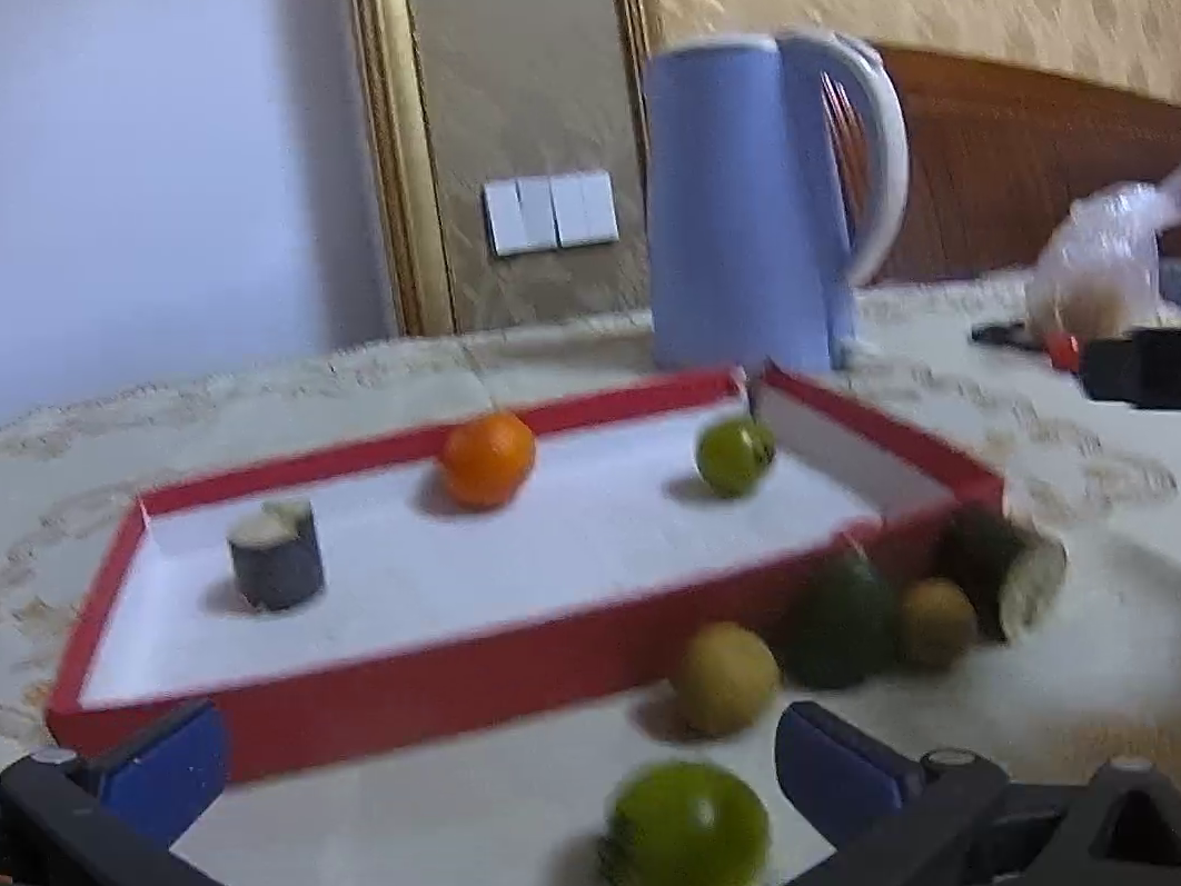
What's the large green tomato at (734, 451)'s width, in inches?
I'd put it at 1.4 inches.
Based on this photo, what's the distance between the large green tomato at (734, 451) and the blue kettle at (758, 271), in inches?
Estimated: 8.6 inches.
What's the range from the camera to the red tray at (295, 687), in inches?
Its depth is about 8.0 inches.
